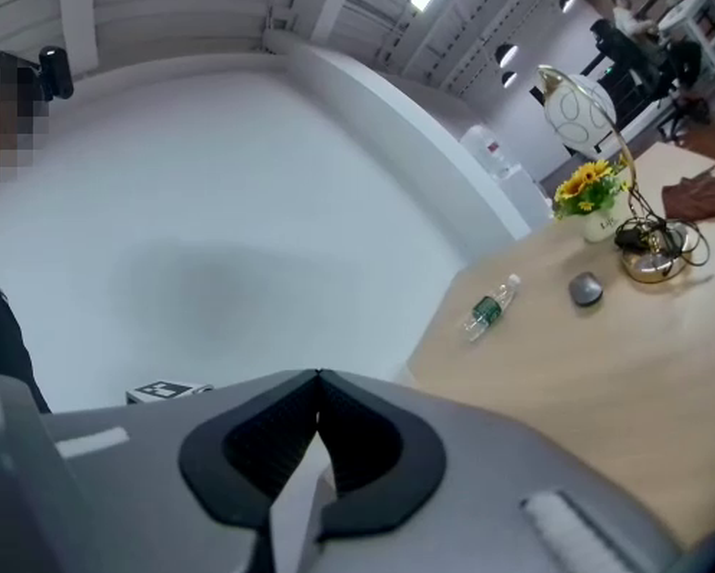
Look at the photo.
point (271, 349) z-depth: 0.540 m
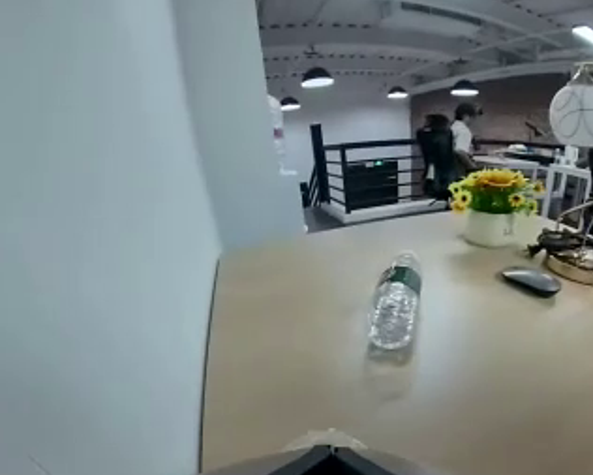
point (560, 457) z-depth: 0.133 m
